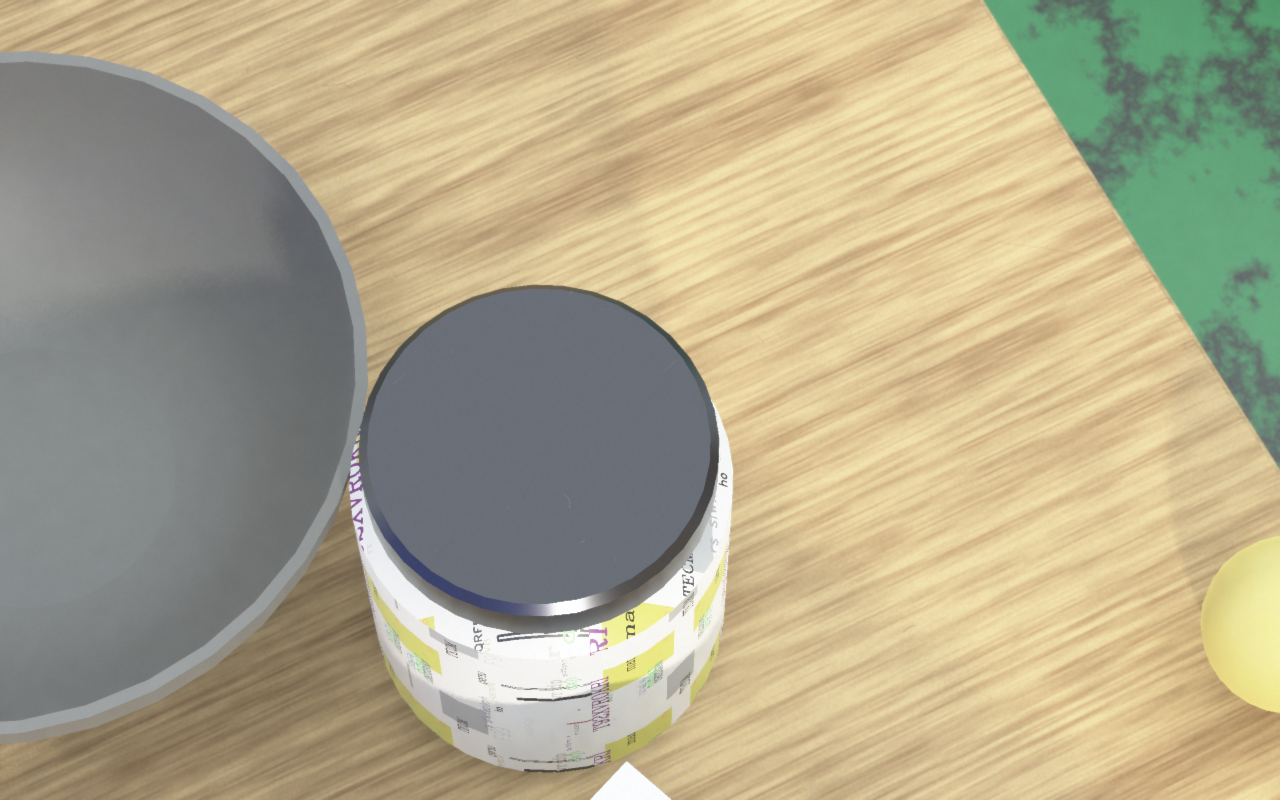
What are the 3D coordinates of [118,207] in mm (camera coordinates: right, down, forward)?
(-133, -49, 831)

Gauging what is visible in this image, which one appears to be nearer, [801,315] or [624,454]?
[624,454]

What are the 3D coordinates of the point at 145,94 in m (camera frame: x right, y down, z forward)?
(-0.122, -0.075, 0.805)

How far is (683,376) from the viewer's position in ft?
2.362

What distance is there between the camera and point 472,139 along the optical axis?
2.843 ft

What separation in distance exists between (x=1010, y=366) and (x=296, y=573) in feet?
0.661

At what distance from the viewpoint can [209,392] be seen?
0.829 metres

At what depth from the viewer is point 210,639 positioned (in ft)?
2.551

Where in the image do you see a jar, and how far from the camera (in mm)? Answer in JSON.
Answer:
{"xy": [544, 526], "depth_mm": 705}

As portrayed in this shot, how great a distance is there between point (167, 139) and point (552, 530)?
175 millimetres

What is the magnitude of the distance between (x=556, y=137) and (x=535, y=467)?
0.581 ft

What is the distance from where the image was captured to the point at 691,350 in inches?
33.12

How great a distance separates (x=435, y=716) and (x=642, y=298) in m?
0.133

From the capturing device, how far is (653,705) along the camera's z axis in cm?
76.8

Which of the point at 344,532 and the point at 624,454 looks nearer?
the point at 624,454

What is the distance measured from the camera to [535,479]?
0.710 m

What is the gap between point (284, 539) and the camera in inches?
31.15
